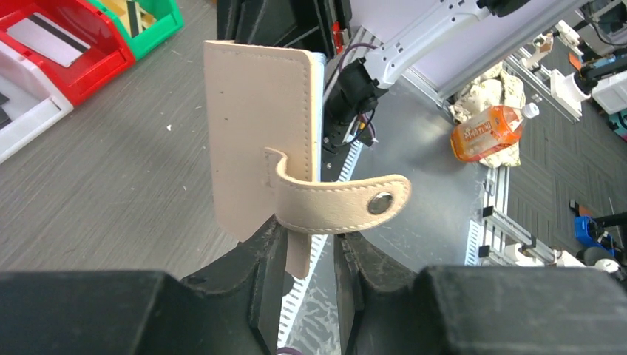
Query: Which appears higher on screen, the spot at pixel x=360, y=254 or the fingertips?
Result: In the image, the fingertips appear higher than the spot at pixel x=360, y=254.
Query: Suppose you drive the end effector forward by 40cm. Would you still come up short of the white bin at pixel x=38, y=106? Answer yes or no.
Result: no
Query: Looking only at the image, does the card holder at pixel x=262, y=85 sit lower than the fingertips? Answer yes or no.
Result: No.
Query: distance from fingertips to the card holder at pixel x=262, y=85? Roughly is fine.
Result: Around 0.06m, I'd say.
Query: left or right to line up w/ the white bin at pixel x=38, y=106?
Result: Should be left.
